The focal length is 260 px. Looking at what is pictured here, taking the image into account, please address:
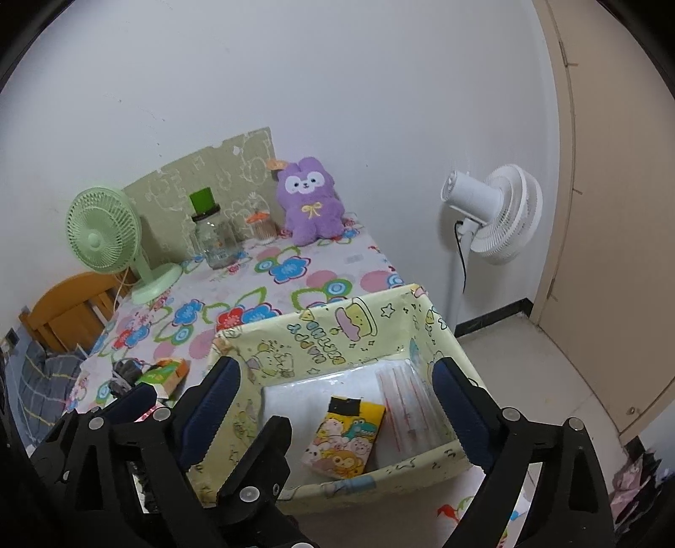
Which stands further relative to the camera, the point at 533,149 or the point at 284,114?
the point at 533,149

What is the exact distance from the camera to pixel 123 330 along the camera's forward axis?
44.5 cm

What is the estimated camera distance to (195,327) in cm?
40.5

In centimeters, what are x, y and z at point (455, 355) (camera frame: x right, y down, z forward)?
(8.3, 4.6, 16.3)

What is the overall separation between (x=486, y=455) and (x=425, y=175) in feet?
2.507

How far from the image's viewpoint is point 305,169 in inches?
22.68

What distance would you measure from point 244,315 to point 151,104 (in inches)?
24.42

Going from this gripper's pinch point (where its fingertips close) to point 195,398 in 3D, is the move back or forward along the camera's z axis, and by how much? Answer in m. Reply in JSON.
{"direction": "back", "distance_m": 0.051}

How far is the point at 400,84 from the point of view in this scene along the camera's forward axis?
0.518 m

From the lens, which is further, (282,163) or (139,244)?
(282,163)

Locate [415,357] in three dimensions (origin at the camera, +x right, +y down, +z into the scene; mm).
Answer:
(78, 66, 239)

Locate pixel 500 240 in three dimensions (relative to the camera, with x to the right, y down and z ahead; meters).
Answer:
(0.399, -0.119, 0.532)

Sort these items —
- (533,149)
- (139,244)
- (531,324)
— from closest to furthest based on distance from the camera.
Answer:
1. (139,244)
2. (533,149)
3. (531,324)

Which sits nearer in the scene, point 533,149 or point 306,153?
point 306,153

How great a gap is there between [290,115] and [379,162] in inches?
10.58

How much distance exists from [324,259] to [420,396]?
0.341 m

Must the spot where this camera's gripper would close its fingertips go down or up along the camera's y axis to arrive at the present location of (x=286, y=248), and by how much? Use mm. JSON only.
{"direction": "up", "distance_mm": 130}

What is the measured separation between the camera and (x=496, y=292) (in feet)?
3.358

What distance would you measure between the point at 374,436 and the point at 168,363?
28.9 centimetres

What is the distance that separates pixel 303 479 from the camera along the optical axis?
182 mm

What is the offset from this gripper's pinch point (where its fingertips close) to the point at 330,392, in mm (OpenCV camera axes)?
(-6, 71, 127)

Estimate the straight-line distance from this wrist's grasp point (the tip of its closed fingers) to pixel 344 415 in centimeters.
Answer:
10.6

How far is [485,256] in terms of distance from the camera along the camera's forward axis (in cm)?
59.8

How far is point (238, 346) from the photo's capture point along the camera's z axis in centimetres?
23.2

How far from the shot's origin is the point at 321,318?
0.753ft

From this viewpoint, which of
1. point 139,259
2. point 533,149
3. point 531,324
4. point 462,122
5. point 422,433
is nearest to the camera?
point 422,433

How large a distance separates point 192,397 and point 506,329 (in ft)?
4.599
